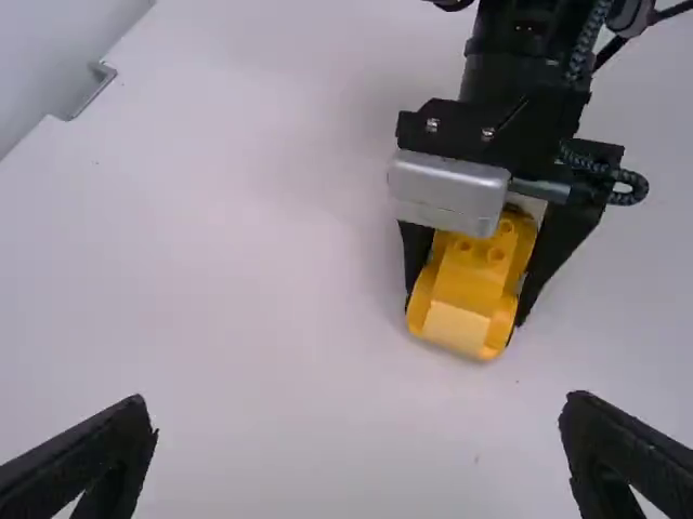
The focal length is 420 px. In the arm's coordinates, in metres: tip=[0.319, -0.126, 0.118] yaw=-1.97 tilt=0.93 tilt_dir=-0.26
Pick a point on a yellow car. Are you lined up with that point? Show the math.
Yellow car: pixel (467, 291)
Spot straight below the gripper: (409, 448)
Error right in the picture ≈ 0.038 m
Error up in the picture ≈ 0.072 m
Picture right, in the arm's axes = (cos(yaw), sin(yaw)) = (cos(-1.97), sin(-1.97)) = (-0.389, -0.921)
Picture up, in the arm's axes = (-sin(yaw), cos(yaw)) = (0.921, -0.389)
Move = error right · picture right + error up · picture up = 0.038 · (-0.389, -0.921) + 0.072 · (0.921, -0.389) = (0.052, -0.063) m
Goal = tip + move = (0.319, -0.126) + (0.052, -0.063) = (0.371, -0.189) m
Length of the move = √(0.052² + (-0.063)²) = 0.082 m
Lined up (within 0.02 m)? 0.082 ≥ 0.02, so no
